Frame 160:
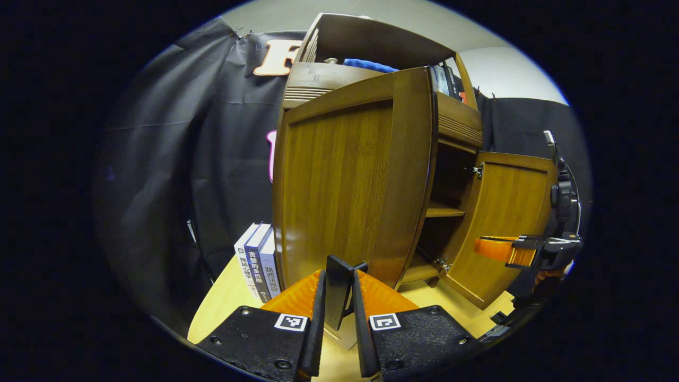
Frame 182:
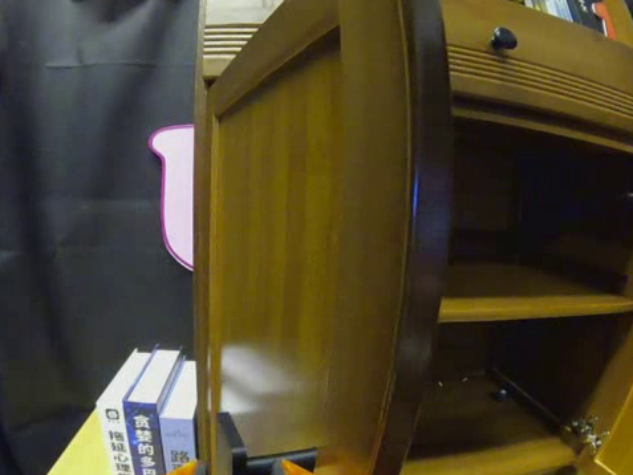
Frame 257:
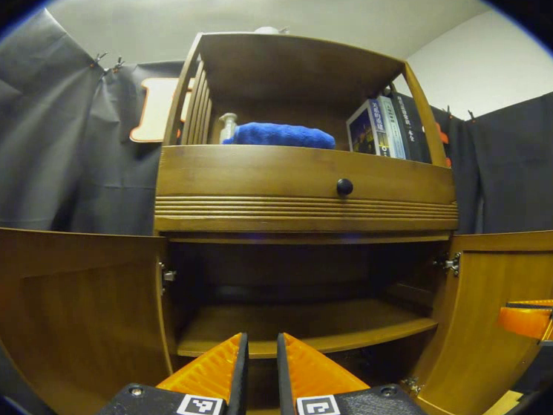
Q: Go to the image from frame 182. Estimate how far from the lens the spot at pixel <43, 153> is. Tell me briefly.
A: Its depth is about 565mm.
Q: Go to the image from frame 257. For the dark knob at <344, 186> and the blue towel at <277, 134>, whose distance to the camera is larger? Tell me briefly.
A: The blue towel, by depth.
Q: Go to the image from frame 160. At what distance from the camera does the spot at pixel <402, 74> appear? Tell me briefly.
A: Close to 98mm.
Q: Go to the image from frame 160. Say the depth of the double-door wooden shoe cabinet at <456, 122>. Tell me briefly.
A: Maybe 302mm.
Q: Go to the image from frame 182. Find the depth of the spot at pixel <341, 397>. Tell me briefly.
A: 134mm from the camera.
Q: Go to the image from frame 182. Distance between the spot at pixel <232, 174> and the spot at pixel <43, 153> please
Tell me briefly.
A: That's roughly 482mm.
